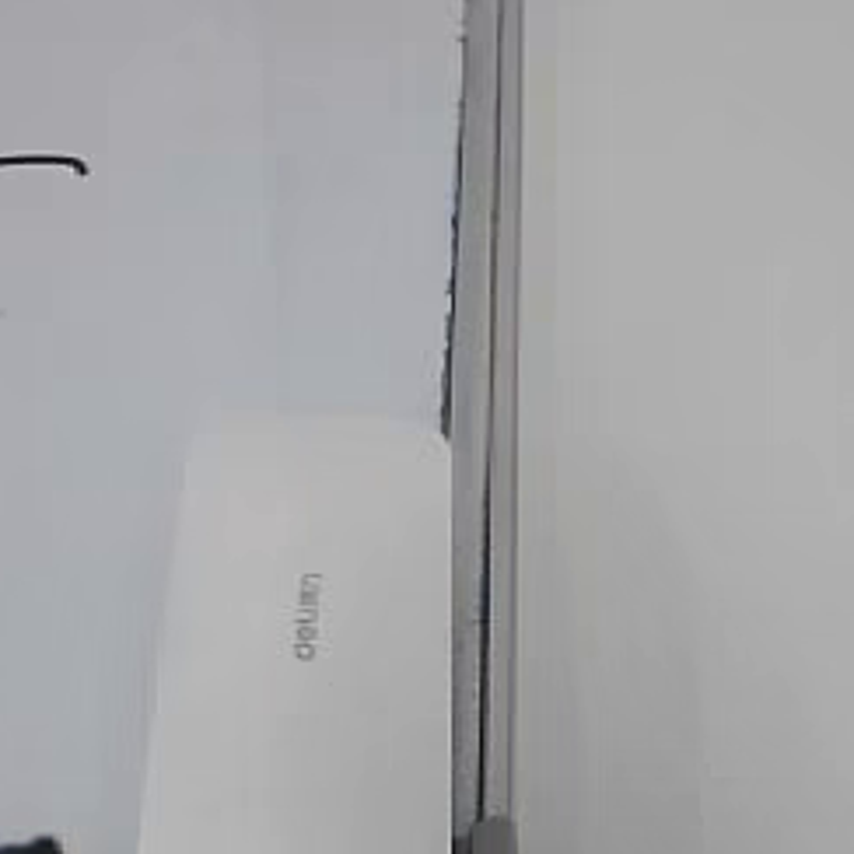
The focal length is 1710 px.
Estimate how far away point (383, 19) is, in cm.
52.8
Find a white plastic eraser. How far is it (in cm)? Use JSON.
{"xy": [299, 687], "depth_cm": 37.2}
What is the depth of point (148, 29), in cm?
51.9
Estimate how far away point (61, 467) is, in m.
0.417
